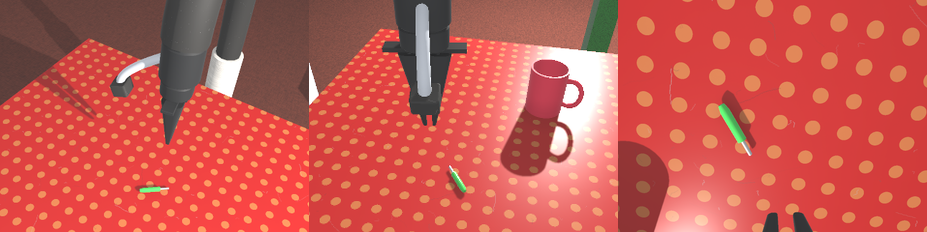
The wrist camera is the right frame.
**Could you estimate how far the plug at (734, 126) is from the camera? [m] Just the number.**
0.213

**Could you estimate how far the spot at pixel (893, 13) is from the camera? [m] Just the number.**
0.194

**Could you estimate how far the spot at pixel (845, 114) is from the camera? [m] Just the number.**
0.220

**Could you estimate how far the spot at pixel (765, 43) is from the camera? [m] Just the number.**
0.200

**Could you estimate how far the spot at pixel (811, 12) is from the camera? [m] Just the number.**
0.193

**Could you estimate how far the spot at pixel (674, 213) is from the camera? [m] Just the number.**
0.252

